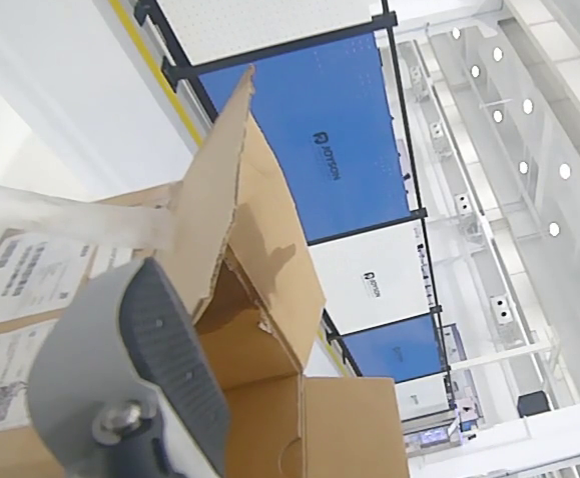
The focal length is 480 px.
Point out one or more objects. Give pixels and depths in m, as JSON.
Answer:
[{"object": "box", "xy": [274, 435], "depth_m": 0.563}]

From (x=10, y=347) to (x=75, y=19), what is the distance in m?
1.932

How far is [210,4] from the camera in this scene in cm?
236.4

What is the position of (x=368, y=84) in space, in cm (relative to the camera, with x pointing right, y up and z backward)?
(42.3, 84.7, -264.1)

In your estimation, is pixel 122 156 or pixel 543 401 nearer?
pixel 122 156

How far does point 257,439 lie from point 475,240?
6.642 meters

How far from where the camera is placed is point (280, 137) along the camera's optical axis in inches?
114.06

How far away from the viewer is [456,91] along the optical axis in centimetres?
743.0

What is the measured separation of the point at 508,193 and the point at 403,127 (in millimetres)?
4685

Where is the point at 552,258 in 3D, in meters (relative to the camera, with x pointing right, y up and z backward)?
(3.656, -0.252, -6.161)

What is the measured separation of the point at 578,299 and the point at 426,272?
3.353m

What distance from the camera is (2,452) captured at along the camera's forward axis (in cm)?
28.6

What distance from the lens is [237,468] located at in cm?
54.9

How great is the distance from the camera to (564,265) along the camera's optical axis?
6.016 meters

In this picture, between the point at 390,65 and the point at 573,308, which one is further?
the point at 573,308

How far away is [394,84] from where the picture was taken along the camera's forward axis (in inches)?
105.41

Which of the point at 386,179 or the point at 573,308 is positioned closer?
the point at 386,179

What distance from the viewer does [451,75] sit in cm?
752.9
